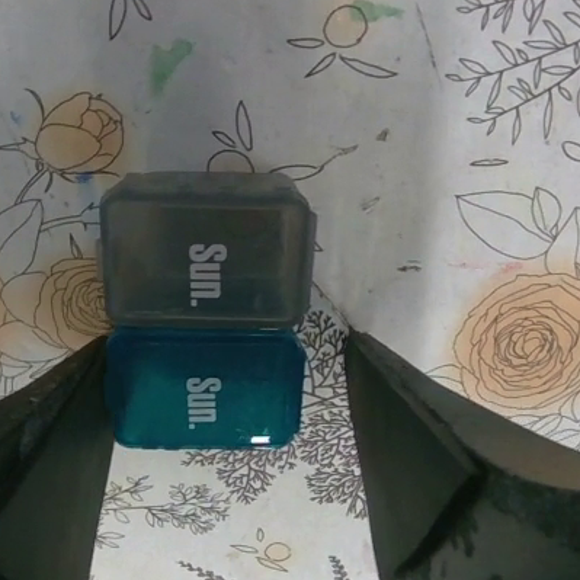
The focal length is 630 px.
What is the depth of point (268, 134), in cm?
13.1
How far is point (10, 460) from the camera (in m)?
0.079
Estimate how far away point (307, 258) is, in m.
0.120
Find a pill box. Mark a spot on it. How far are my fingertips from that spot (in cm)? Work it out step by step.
Where the fingertips would meet: at (233, 350), depth ≈ 14.9 cm
Pill box: at (207, 236), depth ≈ 11.4 cm
Forward = object depth − fingertip depth = 11.4 − 14.9 = -3.5 cm
Right of the fingertips ≈ -0.5 cm
Down from the fingertips ≈ -2.5 cm
Straight-line distance = √(forward² + right² + down²) = √((-3.5)² + (-0.5)² + (-2.5)²) = 4.3 cm
